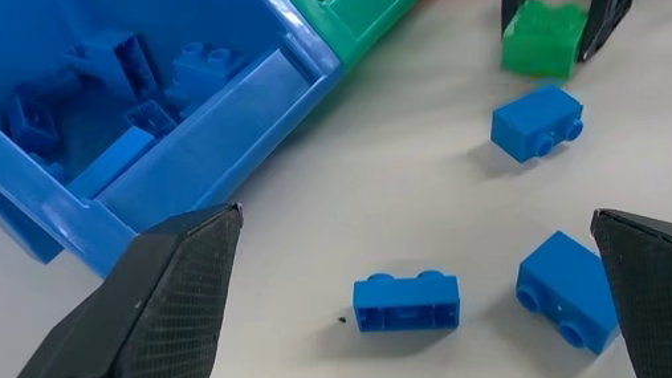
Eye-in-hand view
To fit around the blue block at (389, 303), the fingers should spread 0.016 meters.
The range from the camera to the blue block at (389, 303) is 0.159 meters.
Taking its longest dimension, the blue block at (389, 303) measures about 0.032 meters.
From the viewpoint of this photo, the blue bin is 0.258 meters away.
